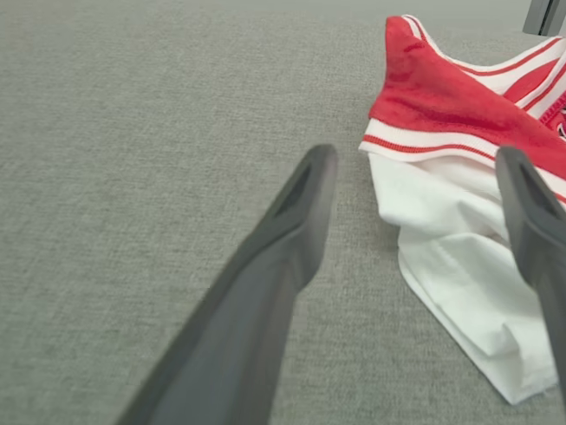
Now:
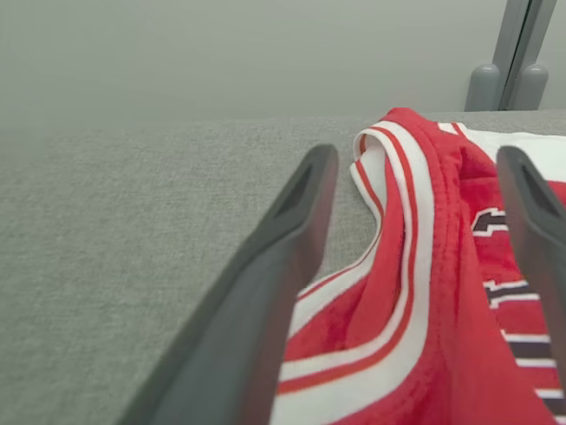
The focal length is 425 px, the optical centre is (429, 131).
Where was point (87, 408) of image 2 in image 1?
[281, 77]
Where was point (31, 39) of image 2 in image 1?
out of view
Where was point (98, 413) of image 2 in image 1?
[287, 79]
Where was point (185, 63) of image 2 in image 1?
[276, 6]
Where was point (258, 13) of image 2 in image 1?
out of view
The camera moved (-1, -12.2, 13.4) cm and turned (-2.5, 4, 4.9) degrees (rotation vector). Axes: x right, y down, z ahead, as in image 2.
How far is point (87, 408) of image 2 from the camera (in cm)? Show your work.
In image 1: (281, 77)
Lens distortion: too large to triangulate
Depth by eye ≈ 12.4 cm
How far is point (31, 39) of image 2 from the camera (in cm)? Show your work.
In image 1: out of view, so can't triangulate
Depth by eye ≈ 46.9 cm
